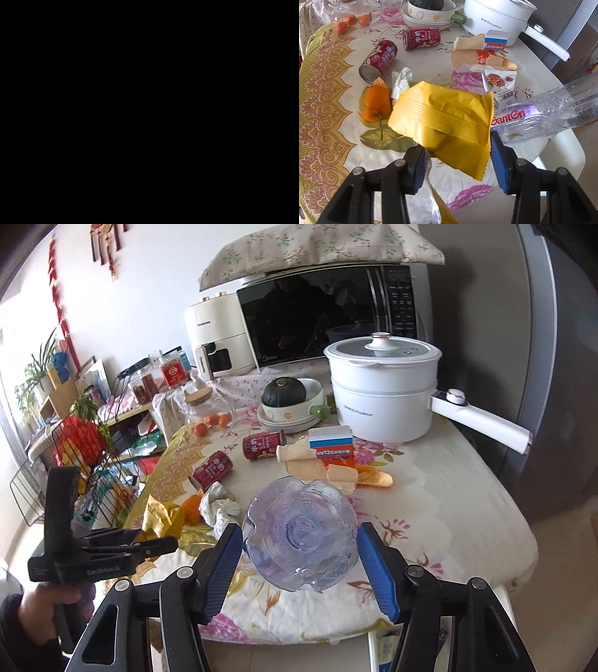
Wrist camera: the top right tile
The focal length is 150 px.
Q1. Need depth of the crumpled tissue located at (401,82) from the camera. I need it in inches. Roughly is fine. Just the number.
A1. 8

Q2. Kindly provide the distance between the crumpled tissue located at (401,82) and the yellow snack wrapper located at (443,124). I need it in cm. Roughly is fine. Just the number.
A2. 15

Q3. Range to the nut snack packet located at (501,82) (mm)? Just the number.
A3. 290

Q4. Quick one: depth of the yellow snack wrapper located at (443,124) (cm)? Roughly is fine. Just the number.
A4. 10

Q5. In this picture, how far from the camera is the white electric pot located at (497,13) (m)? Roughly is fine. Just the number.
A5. 0.35

